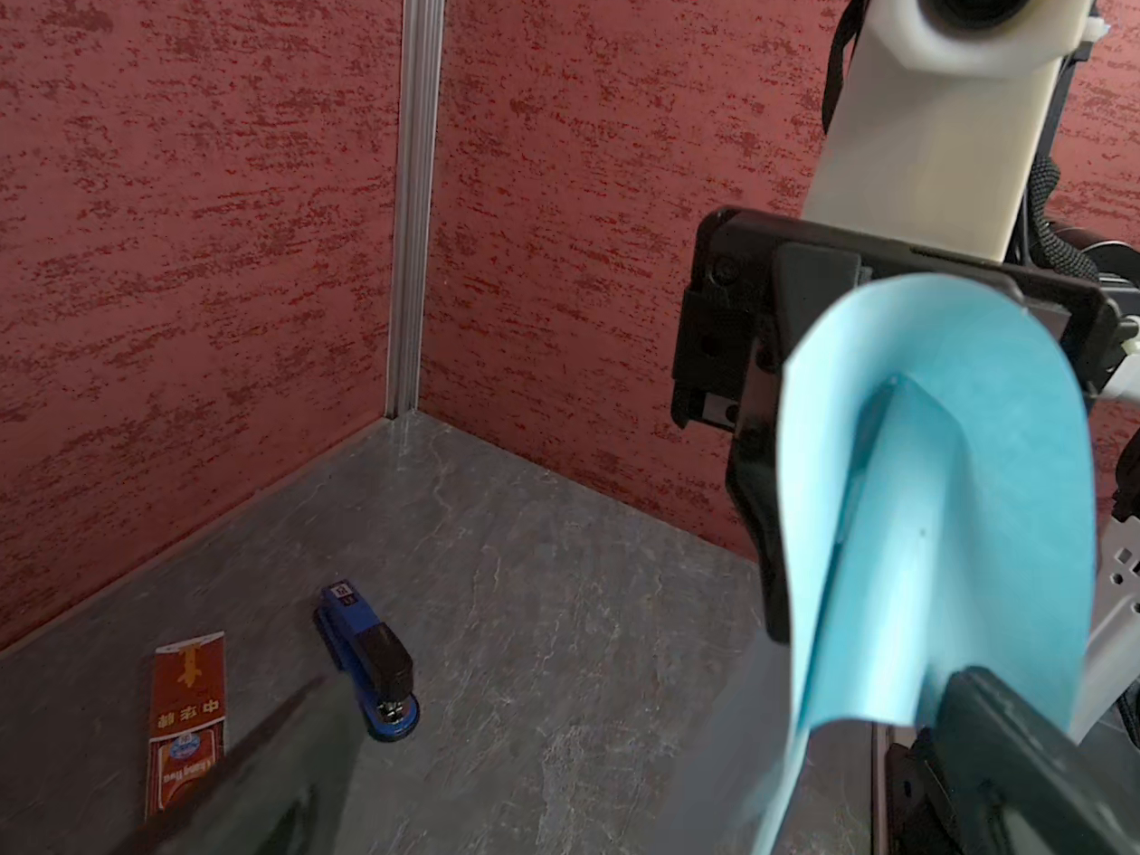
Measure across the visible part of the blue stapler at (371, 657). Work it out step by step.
Physical span ≈ 15.1 cm
Endpoints: (334, 583), (409, 733)
Span in the image = √((409 - 334)² + (733 - 583)²) = 168 px
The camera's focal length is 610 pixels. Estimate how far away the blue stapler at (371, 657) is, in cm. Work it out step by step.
Distance from the camera = focal length · physical span / span in the image = 610 · 15.1 / 168 = 54.8 cm
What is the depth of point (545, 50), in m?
0.734
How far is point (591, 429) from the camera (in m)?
0.871
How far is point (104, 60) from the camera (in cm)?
46.6
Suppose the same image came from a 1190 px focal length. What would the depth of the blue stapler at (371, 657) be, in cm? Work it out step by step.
Distance from the camera = focal length · physical span / span in the image = 1190 · 15.1 / 168 = 107.0 cm
